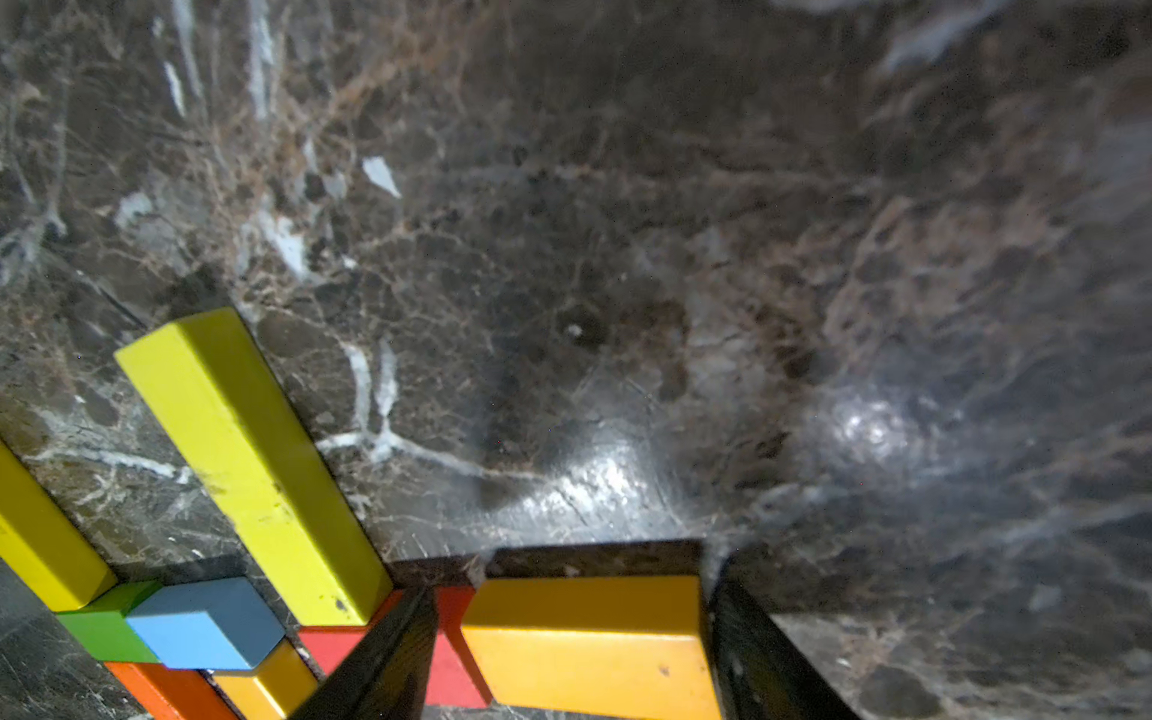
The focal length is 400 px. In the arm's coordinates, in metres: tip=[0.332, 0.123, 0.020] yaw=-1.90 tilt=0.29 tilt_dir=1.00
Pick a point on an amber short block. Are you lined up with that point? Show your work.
Amber short block: pixel (585, 636)
Spot straight below the gripper: (573, 598)
Error right in the image ≈ 0.004 m
Error up in the image ≈ -0.004 m
Image right, in the arm's axes = (cos(yaw), sin(yaw)) = (cos(-1.90), sin(-1.90)) = (-0.323, -0.946)
Image up, in the arm's axes = (-sin(yaw), cos(yaw)) = (0.946, -0.323)
Move = error right × image right + error up × image up = 0.004 × (-0.323, -0.946) + (-0.004) × (0.946, -0.323) = (-0.005, -0.002) m
Goal = tip + move = (0.332, 0.123) + (-0.005, -0.002) = (0.327, 0.121) m
Length of the move = √((-0.005)² + (-0.002)²) = 0.005 m
Lined up (within 0.02 m)? 0.005 < 0.02, so yes
